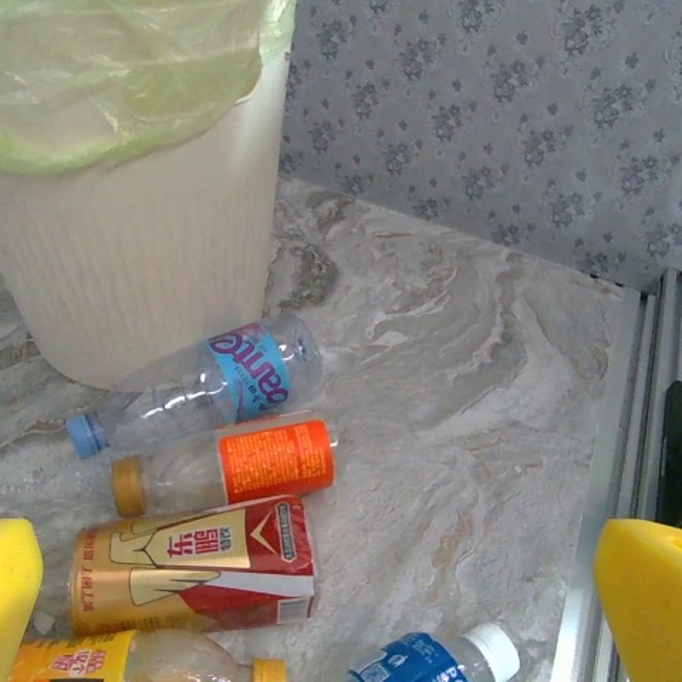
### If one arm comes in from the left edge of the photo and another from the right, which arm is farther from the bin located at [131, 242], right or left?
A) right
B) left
A

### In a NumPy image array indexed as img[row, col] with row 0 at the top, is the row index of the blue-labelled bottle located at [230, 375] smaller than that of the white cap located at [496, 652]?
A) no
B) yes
B

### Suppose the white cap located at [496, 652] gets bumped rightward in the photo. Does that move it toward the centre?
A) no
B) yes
A

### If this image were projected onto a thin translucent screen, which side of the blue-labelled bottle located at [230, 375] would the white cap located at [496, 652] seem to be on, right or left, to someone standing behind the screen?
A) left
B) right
A

